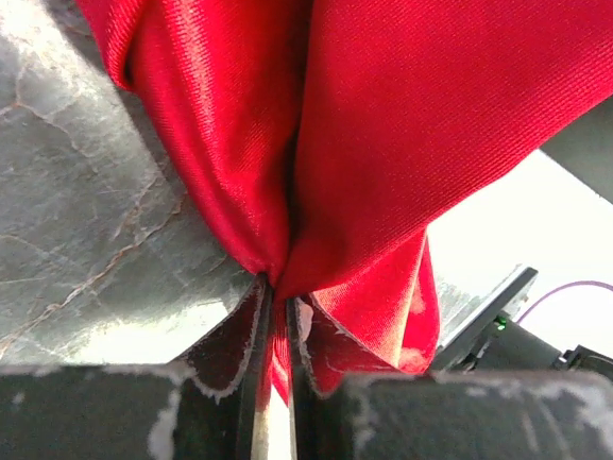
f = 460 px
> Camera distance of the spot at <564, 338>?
It's 69 cm away.
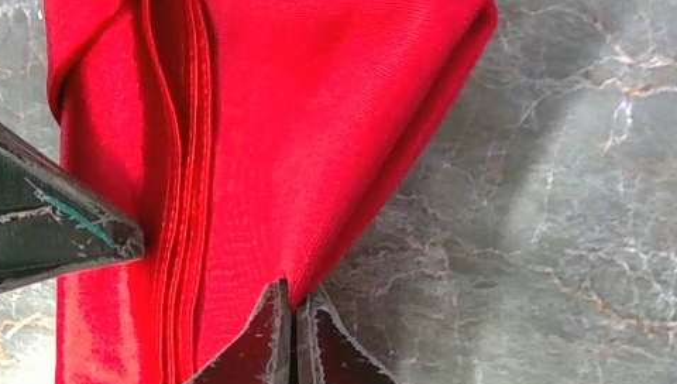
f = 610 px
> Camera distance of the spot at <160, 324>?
It's 21 cm away.
